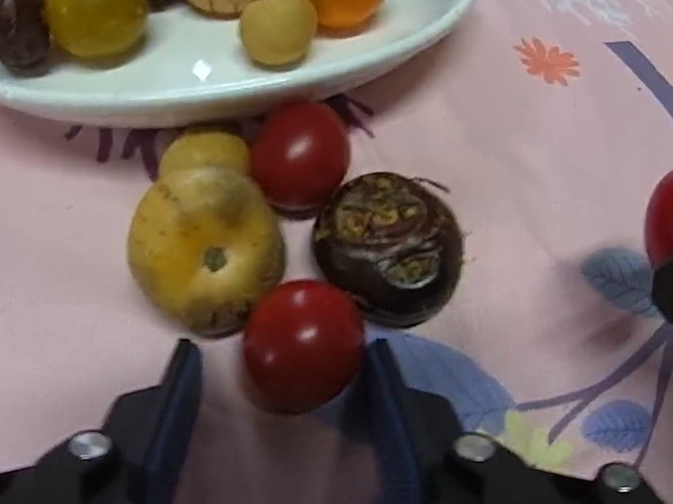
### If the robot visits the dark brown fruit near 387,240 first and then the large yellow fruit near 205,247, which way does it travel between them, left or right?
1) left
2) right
1)

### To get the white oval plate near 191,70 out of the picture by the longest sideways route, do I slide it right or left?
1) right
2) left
1)

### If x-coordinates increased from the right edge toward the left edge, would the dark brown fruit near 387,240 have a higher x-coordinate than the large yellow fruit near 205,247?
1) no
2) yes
1)

